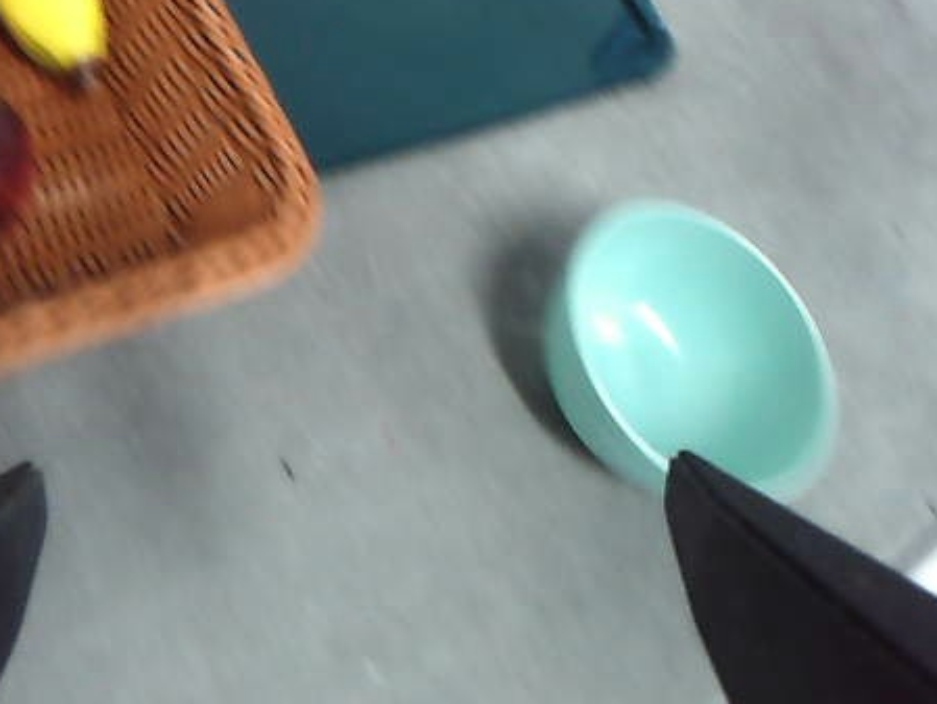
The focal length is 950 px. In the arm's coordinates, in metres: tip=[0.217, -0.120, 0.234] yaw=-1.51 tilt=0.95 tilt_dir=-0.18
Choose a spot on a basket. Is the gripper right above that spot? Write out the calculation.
Basket: at (201, 130)
Spot straight below the gripper: (147, 699)
Offset right in the picture ≈ -0.008 m (as if seen from straight overhead; perspective puts the point's pixel right of the landing spot)
Offset up in the picture ≈ 0.184 m
Picture right, in the arm's axes = (cos(yaw), sin(yaw)) = (cos(-1.51), sin(-1.51)) = (0.061, -0.998)
Picture up, in the arm's axes = (-sin(yaw), cos(yaw)) = (0.998, 0.061)
Move = offset right × picture right + offset up × picture up = -0.008 × (0.061, -0.998) + 0.184 × (0.998, 0.061) = (0.183, 0.019) m
New position = tip + move = (0.217, -0.120) + (0.183, 0.019) = (0.400, -0.101) m
Distance to move = √(0.183² + 0.019²) = 0.184 m
Lined up (within 0.02 m)? 0.184 ≥ 0.02, so no
